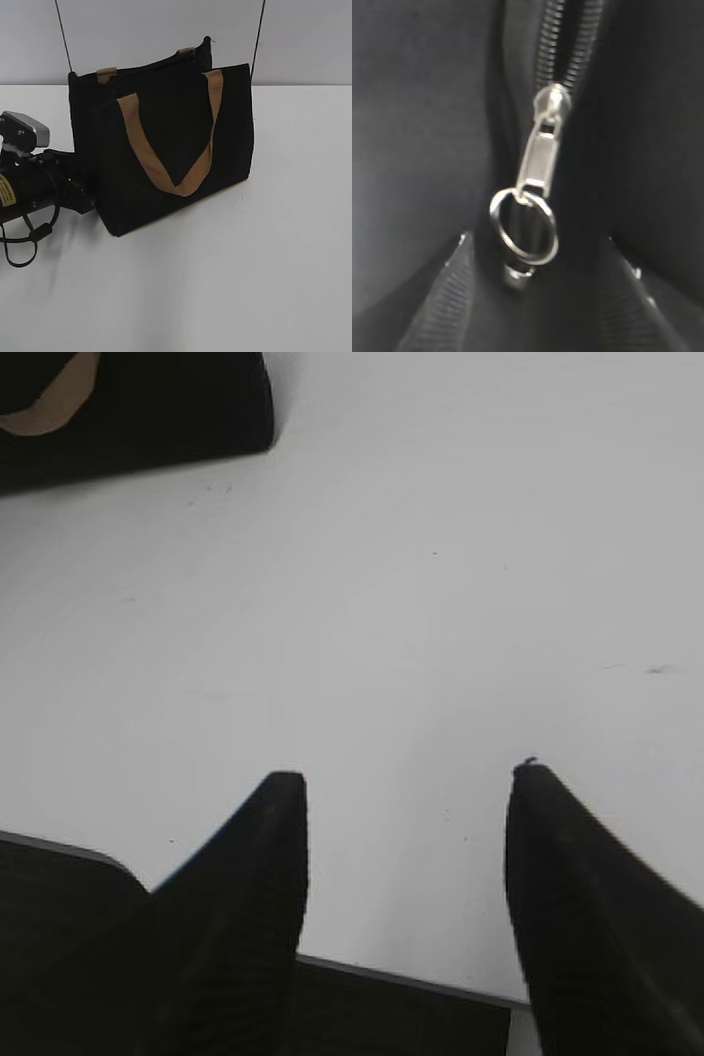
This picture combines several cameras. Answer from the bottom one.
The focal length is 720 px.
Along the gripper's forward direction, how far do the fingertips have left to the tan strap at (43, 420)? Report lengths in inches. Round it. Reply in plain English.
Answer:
The axial distance from the jaws to the tan strap at (43, 420) is 13 in.
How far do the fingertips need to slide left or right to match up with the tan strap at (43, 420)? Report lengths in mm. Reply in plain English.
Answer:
For the fingers to line up with the tan strap at (43, 420), the hand should shift 197 mm to the left.
